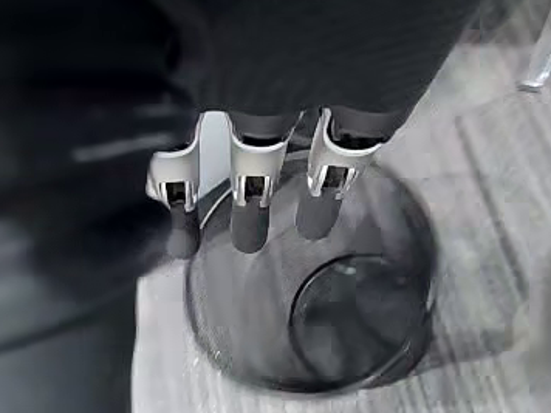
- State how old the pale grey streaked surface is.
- I can't tell its age from a photo.
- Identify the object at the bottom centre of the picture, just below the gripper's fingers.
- A dark, see-through round container
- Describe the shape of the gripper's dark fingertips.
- Rounded at the ends
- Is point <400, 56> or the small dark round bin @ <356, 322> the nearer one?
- point <400, 56>
